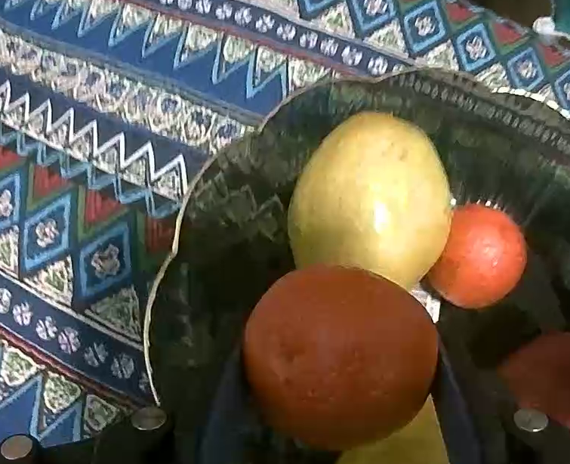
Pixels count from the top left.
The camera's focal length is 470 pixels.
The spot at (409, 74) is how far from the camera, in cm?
Roughly 20.3cm from the viewpoint.
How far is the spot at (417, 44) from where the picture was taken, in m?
Approximately 0.261m.
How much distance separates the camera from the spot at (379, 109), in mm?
About 205mm.
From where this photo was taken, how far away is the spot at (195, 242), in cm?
It's roughly 17.2cm from the lens.
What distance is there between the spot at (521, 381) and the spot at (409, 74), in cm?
Roughly 14.4cm.
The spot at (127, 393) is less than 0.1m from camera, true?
No
